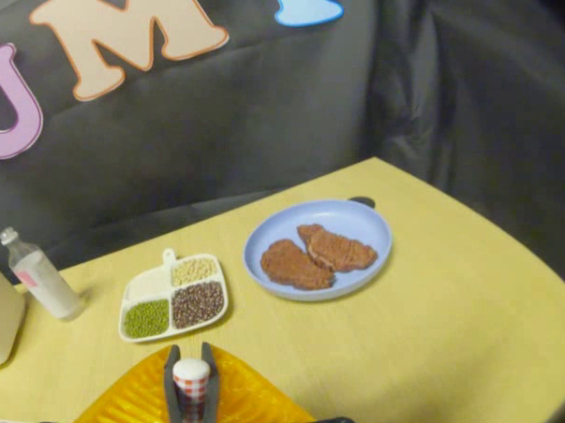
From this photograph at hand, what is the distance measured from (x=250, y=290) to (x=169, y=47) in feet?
2.004

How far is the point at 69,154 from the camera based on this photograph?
59.9 centimetres

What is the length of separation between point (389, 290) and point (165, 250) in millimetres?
371

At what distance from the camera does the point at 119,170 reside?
0.657m

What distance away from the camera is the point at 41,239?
0.657 metres

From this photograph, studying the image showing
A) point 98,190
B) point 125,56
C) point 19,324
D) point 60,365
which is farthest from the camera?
point 98,190

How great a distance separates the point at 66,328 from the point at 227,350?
298 millimetres

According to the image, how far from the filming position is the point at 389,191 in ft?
1.712

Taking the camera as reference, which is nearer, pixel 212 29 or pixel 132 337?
pixel 132 337

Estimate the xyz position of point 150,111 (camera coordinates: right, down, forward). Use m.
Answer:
(-0.285, -0.269, 0.622)

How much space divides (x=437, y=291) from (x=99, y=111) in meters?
0.746

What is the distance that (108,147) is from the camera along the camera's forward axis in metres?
0.625

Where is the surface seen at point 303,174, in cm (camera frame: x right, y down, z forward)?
(5.5, -10.6, 77.6)

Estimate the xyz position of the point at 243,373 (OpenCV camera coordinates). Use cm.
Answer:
(-1.1, 7.4, 10.6)

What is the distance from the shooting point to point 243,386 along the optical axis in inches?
3.85

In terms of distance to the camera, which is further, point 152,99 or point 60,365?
point 152,99

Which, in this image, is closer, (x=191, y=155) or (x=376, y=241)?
(x=376, y=241)

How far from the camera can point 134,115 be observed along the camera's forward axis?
2.013ft

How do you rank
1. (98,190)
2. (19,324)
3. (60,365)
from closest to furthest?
(60,365) → (19,324) → (98,190)

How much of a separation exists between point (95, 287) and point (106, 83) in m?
0.521

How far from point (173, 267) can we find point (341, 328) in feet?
0.925

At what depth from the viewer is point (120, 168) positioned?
2.152 ft

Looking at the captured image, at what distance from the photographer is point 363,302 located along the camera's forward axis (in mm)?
325
